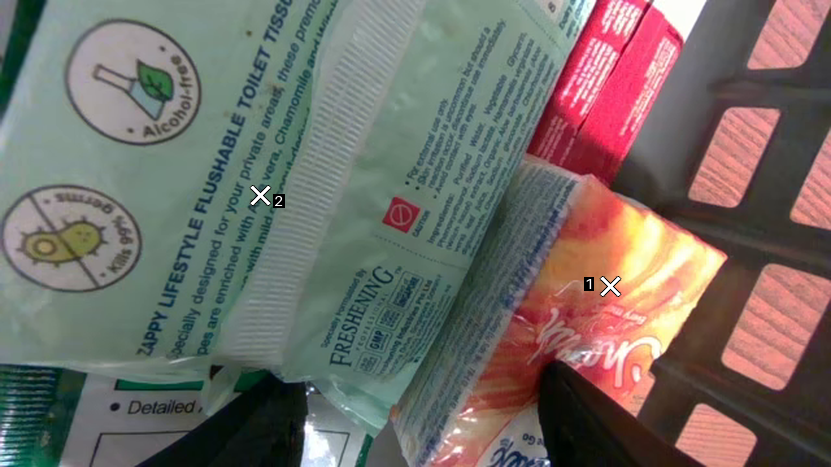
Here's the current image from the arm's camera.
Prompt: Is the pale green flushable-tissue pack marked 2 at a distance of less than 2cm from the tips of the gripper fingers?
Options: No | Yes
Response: No

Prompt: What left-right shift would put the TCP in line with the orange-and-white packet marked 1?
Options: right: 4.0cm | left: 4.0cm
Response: right: 4.0cm

